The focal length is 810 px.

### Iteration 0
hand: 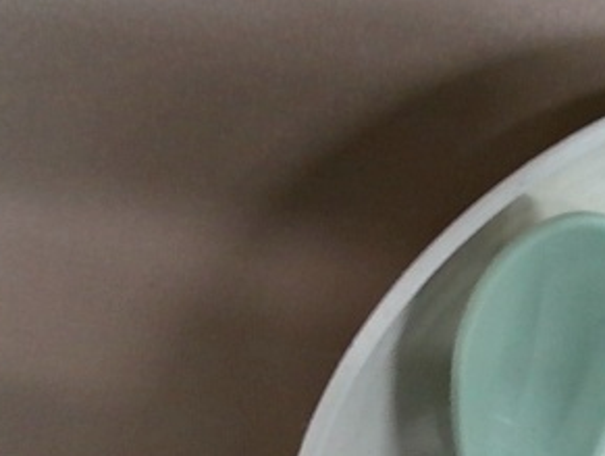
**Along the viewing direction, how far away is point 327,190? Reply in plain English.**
Measured from the camera, point 327,190 is 15.2 centimetres away.

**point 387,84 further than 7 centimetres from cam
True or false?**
true


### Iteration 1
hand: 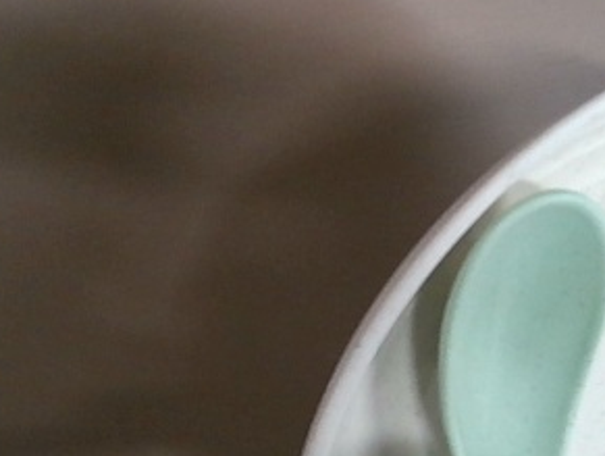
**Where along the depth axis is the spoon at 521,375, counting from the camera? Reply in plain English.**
The spoon at 521,375 lies at roughly 16.5 centimetres from the camera.


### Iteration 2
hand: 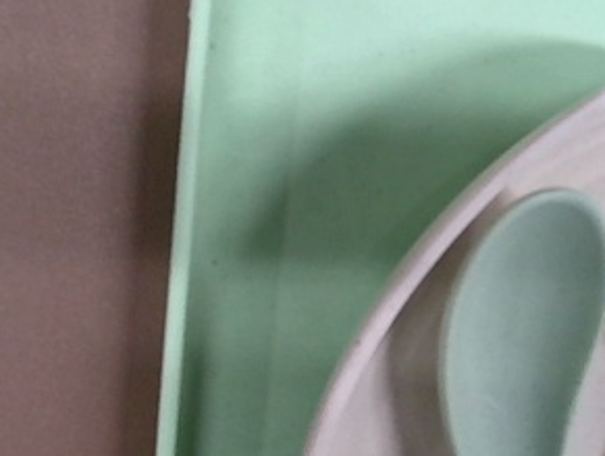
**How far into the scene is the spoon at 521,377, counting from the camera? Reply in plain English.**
The spoon at 521,377 is at a depth of 15.2 centimetres.

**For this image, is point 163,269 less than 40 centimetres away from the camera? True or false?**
true


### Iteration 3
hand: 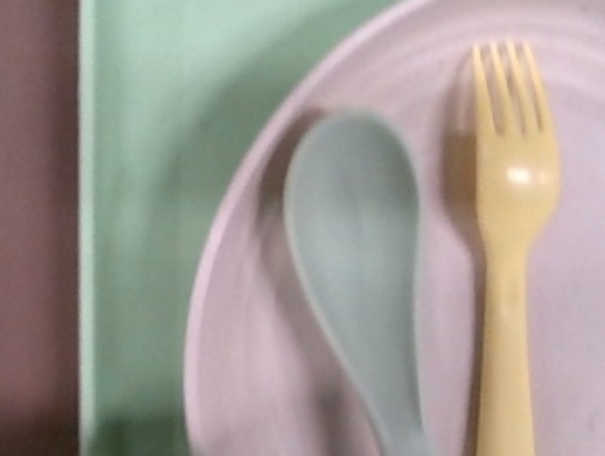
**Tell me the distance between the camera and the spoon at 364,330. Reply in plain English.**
The estimated depth of the spoon at 364,330 from the camera is 20.3 centimetres.

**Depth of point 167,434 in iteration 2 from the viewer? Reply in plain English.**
The image puts point 167,434 in iteration 2 at a depth of 15.0 centimetres.

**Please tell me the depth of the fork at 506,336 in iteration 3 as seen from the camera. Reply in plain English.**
The camera sees the fork at 506,336 in iteration 3 at a depth of 22.1 centimetres.

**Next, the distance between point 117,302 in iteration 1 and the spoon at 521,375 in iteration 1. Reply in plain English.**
The distance of point 117,302 in iteration 1 from the spoon at 521,375 in iteration 1 is about 11.4 centimetres.

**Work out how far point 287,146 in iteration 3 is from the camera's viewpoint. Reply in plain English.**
Along the camera's viewing axis, point 287,146 in iteration 3 is 20.3 centimetres out.

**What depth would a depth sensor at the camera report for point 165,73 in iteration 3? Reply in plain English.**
In camera coordinates, point 165,73 in iteration 3 has a depth of 19.9 centimetres.

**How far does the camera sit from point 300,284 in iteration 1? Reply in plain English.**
Point 300,284 in iteration 1 is at a depth of 24.5 centimetres.

